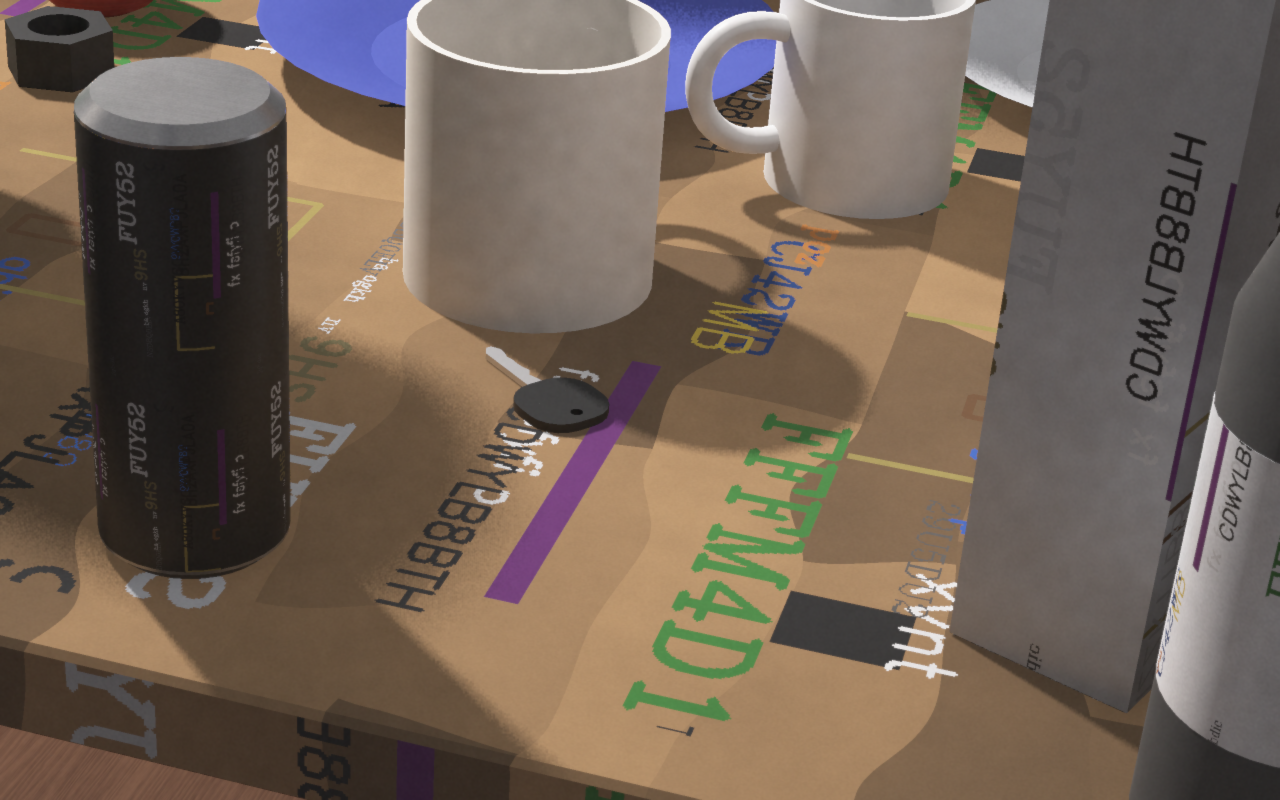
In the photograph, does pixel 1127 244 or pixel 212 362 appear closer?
pixel 1127 244

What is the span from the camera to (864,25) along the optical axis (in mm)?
835

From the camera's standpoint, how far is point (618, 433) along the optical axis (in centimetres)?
72.1

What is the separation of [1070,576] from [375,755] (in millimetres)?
185

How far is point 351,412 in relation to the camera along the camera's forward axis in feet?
2.366

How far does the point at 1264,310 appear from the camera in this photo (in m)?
0.497

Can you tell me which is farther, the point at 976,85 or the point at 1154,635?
the point at 976,85

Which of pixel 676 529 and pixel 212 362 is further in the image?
pixel 676 529

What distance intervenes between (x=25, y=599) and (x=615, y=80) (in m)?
0.249

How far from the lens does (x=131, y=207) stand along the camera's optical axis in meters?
0.579

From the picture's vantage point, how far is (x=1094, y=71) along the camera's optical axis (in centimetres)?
54.8

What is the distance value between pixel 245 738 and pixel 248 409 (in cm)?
8.6

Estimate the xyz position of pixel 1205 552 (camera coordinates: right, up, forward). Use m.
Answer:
(0.127, -0.034, 0.525)

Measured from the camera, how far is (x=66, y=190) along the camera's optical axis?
0.847 meters

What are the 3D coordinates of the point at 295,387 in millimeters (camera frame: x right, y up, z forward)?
(-108, 4, 733)

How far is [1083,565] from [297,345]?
0.280 metres

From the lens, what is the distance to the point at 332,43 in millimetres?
964
